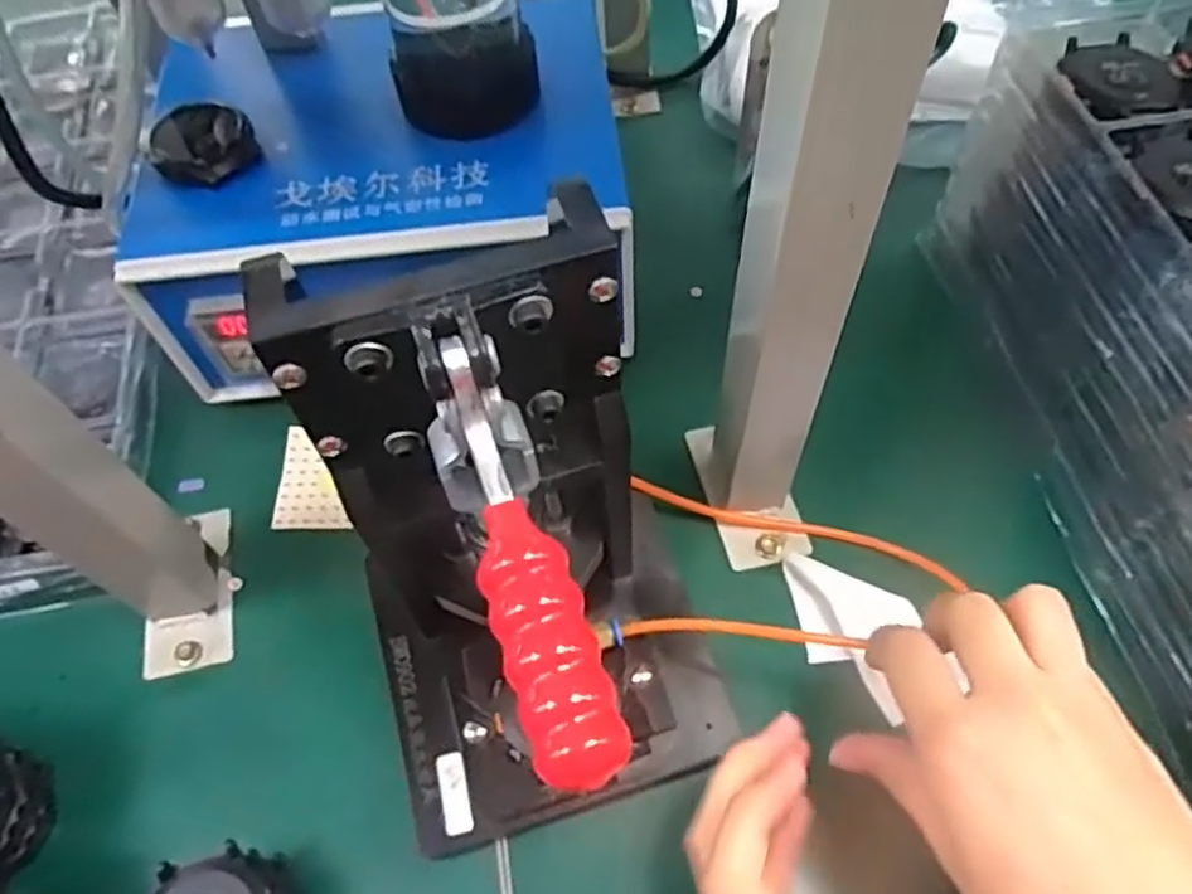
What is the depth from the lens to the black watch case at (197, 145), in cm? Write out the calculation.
Edges: (147, 150), (262, 150)
Physical size across the line of sight ~ 5.4 cm
Size in the image = 262 - 147 = 115 px
Focal length ~ 860 px
Distance = focal length * physical size / size in the image = 860 * 5.4 / 115 = 40.4 cm
